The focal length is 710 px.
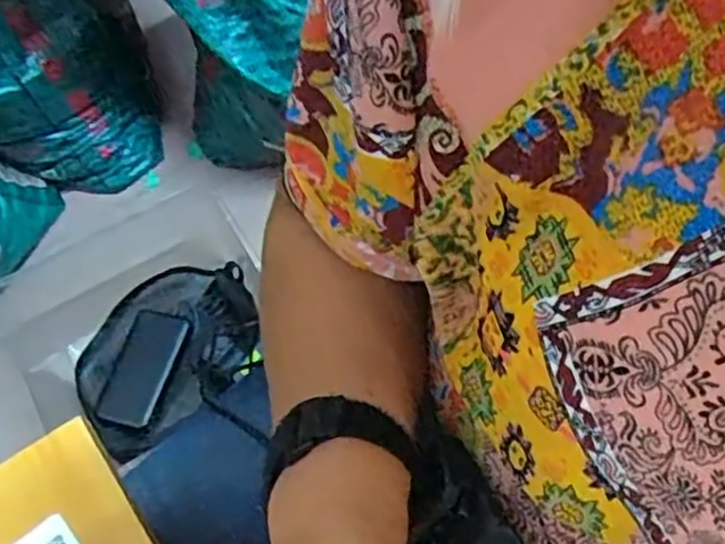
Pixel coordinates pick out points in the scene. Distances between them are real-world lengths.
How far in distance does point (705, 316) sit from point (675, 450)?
0.142 feet

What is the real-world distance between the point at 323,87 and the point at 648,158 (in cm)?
13.8

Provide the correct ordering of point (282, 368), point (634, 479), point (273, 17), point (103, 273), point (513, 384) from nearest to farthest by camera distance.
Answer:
1. point (634, 479)
2. point (513, 384)
3. point (282, 368)
4. point (273, 17)
5. point (103, 273)

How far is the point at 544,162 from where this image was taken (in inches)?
8.10

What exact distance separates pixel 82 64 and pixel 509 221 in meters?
0.924

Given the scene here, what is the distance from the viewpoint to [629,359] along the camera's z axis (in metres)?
0.201

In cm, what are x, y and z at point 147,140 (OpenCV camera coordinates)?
(-31.8, -19.3, 112.6)

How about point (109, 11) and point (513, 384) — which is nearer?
point (513, 384)

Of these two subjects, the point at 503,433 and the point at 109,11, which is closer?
the point at 503,433

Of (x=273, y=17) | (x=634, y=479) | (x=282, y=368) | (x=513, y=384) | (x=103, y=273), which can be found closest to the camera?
(x=634, y=479)

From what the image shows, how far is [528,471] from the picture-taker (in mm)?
250

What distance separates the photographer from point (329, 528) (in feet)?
0.719

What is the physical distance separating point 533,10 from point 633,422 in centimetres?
12.1

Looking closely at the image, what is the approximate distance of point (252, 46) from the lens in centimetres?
88.4

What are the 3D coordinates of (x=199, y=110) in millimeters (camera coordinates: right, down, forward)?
(-224, -222, 1052)

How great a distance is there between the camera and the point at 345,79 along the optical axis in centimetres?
27.0

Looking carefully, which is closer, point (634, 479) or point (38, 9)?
point (634, 479)

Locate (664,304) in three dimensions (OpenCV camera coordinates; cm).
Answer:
(8.4, 0.9, 19.2)

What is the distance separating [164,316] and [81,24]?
1.303 ft

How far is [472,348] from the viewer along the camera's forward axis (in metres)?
0.286

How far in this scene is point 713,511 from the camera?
0.666ft

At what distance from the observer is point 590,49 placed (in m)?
0.183
